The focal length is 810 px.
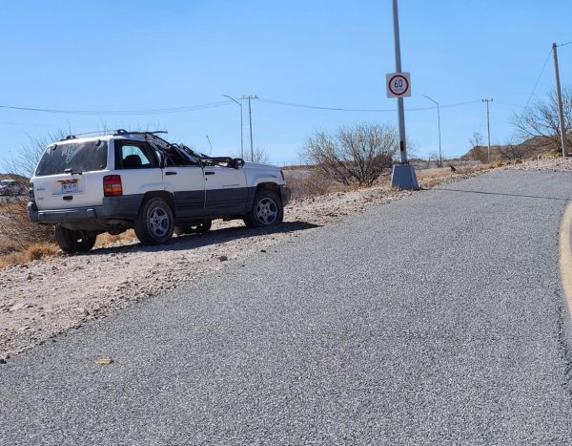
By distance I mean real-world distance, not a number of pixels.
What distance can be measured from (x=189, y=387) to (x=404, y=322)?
2.15 m

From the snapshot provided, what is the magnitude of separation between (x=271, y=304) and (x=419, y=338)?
6.24 ft

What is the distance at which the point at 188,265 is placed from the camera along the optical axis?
10500 millimetres

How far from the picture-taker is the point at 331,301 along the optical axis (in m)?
7.57

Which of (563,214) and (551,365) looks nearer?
(551,365)

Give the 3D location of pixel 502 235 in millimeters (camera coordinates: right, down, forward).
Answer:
(3117, 178, 11570)

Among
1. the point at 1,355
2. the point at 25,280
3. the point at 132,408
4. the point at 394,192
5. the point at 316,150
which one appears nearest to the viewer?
the point at 132,408

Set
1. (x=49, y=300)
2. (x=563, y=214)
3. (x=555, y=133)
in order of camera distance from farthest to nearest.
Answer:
(x=555, y=133) → (x=563, y=214) → (x=49, y=300)

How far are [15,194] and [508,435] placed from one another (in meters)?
18.0

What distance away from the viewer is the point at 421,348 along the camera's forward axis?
582 centimetres

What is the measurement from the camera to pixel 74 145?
13336 mm

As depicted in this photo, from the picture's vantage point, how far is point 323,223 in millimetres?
15195

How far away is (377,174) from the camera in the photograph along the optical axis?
4191 centimetres

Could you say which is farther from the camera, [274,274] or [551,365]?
[274,274]

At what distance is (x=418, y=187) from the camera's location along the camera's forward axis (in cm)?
2188

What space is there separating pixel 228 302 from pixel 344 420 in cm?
350

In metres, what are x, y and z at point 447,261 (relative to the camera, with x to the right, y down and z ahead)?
(1.91, 0.45, 9.52)

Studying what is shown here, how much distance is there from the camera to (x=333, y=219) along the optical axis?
1578 centimetres

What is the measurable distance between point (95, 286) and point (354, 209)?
8.64 m

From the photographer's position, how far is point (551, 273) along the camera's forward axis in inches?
336

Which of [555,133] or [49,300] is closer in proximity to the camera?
[49,300]

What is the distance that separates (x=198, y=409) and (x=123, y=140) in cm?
910

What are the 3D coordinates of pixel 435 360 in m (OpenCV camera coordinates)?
(1.02, 0.94, 5.51)
